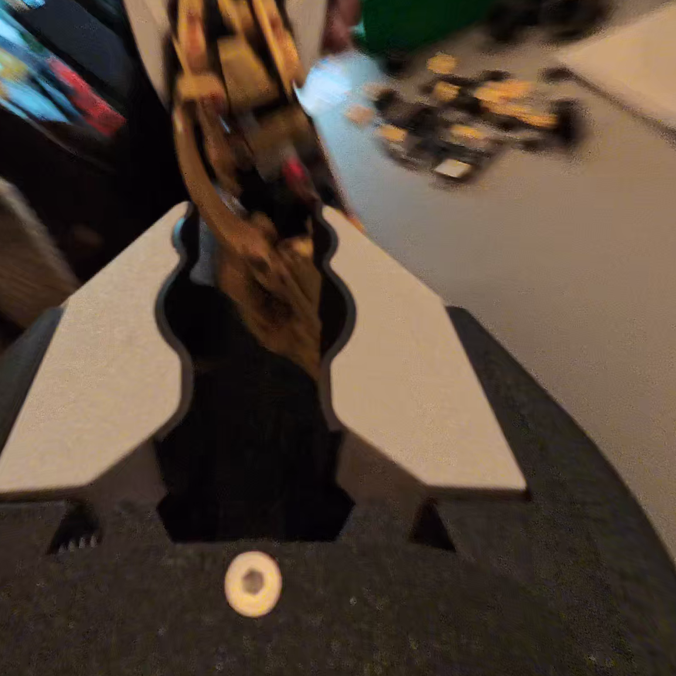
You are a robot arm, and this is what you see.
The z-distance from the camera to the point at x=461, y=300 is 346 mm.
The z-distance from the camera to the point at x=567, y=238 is 342 mm.
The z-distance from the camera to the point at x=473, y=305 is 341 mm.
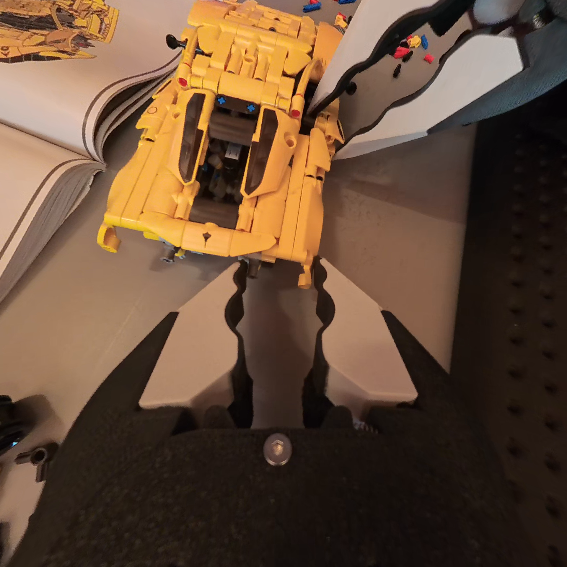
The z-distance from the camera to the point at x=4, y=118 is 162 mm.
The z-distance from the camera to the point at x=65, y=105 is 156 mm.
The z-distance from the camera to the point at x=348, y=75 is 139 mm.
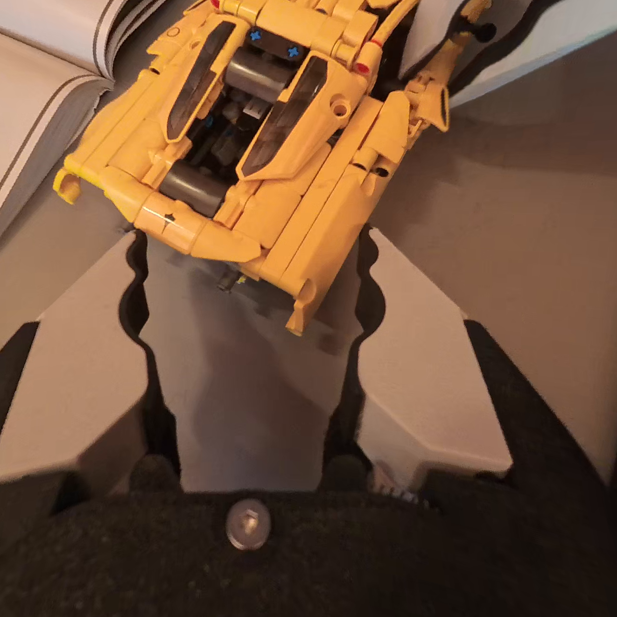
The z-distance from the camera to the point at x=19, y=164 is 156 mm.
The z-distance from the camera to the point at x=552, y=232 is 194 mm.
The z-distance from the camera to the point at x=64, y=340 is 77 mm.
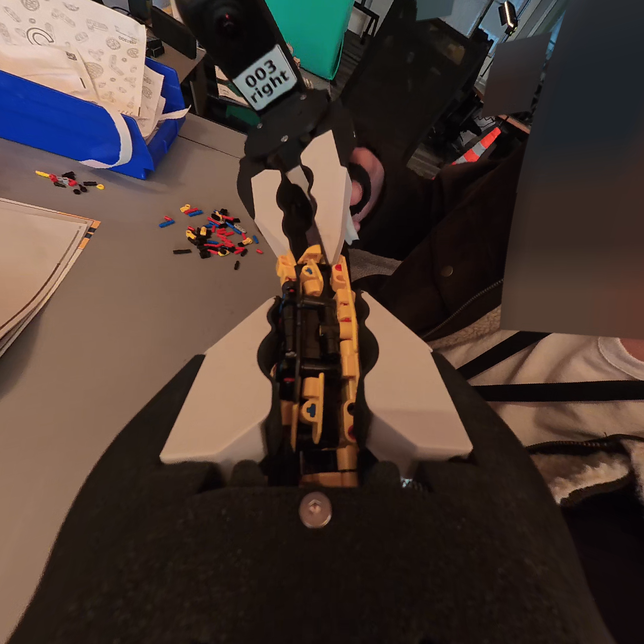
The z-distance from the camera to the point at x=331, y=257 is 150 mm.
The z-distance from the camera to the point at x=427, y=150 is 3261 mm.
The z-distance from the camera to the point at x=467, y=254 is 303 mm.
